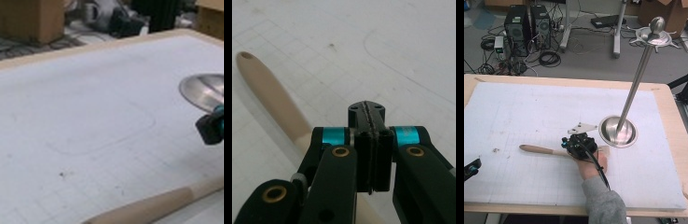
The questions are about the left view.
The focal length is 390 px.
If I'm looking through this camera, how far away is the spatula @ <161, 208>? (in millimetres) Close to 320 millimetres.
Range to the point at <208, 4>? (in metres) That's 2.728 metres.
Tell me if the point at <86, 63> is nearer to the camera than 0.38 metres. no
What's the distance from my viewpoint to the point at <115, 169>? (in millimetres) Close to 377 millimetres.
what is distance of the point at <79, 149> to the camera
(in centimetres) The depth is 39.8 centimetres.
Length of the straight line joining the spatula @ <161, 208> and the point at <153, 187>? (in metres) They're about 0.041 metres apart.
